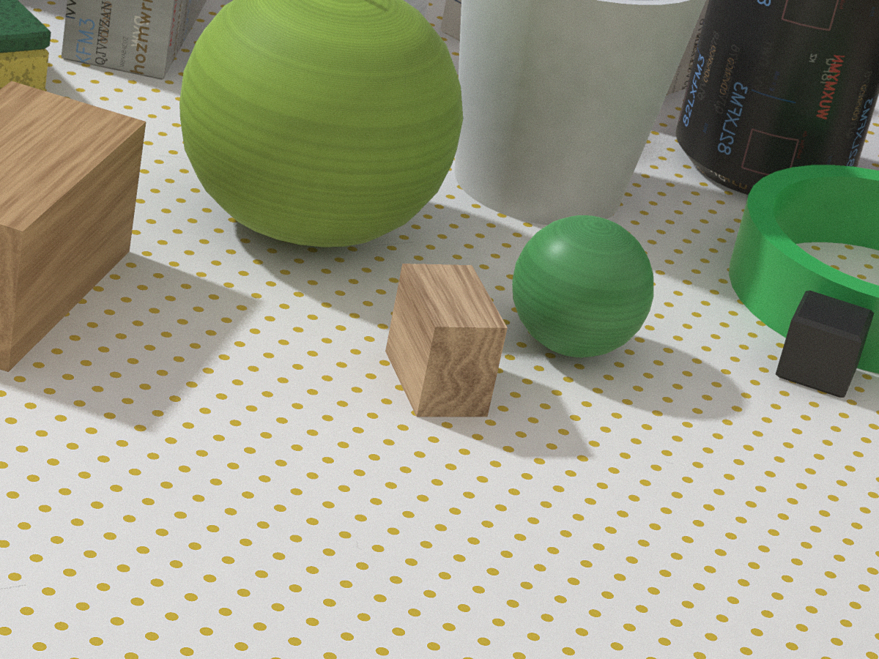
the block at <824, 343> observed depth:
65.6 centimetres
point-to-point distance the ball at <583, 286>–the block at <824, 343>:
7.6 centimetres
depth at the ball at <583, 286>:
63.1 centimetres
